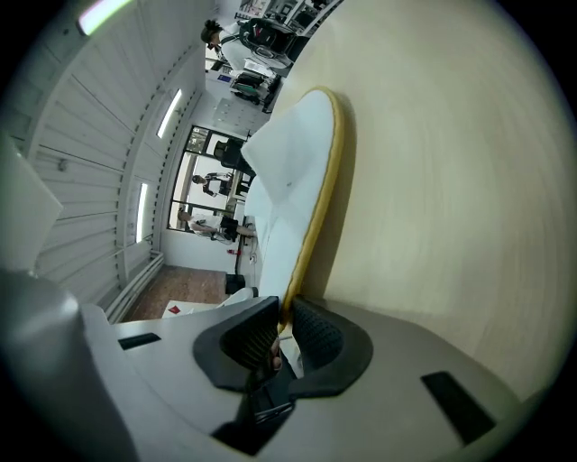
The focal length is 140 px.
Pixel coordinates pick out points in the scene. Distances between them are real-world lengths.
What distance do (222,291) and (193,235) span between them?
2142 mm

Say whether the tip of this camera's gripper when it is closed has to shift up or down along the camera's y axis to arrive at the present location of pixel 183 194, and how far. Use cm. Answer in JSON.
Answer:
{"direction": "up", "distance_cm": 124.5}

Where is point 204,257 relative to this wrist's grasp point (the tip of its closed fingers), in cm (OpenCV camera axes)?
(-285.1, 89.5, 418.2)

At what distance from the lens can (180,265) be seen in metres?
3.946

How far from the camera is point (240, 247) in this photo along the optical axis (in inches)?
179.03

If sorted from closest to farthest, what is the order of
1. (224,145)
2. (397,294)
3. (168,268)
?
1. (397,294)
2. (224,145)
3. (168,268)

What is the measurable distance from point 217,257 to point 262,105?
221.18 inches

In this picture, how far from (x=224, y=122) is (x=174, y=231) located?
384.6 cm

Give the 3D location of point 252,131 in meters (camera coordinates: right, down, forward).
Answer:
(-1.068, -3.156, 3.730)

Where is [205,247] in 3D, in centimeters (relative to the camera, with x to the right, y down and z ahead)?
(-279.4, 59.6, 427.5)

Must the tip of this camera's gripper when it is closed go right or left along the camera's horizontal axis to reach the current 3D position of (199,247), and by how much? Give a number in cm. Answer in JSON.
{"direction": "left", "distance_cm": 296.0}

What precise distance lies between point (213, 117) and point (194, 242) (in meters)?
4.070

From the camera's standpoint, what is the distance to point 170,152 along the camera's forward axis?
3154mm

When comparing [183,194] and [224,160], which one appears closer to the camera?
[224,160]

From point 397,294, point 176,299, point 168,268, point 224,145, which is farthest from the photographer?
point 168,268

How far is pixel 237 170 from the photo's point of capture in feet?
6.918

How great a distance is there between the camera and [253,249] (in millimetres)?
3226

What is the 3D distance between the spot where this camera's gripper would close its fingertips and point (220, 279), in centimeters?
474.8

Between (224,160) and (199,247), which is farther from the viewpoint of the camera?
(199,247)

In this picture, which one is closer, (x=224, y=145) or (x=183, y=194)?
(x=224, y=145)

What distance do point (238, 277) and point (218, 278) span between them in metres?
0.969

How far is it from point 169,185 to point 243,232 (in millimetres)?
3162

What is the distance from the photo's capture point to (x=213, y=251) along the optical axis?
14.420 ft

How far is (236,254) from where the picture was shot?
15.413 ft

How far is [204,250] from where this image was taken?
14.019ft

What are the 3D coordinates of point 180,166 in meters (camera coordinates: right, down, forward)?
(-3.512, -2.125, 3.628)

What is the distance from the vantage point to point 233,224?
305.5 centimetres
